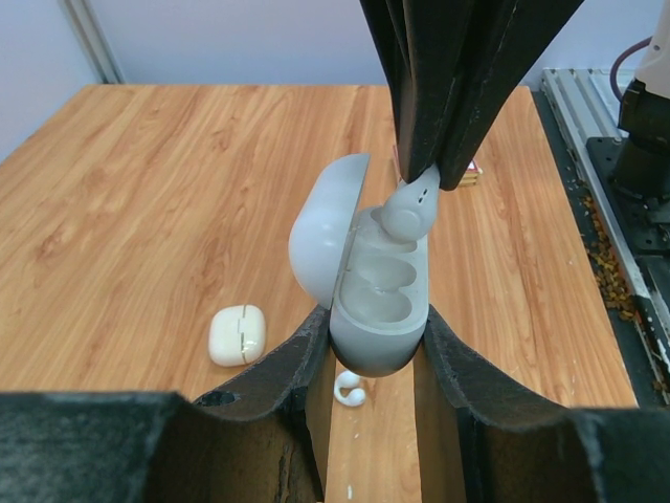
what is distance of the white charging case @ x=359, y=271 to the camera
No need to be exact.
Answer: 12 cm.
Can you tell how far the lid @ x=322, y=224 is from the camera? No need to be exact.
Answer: Roughly 11 cm from the viewpoint.
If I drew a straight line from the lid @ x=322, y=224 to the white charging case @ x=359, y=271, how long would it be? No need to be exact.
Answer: Somewhere around 2 cm.
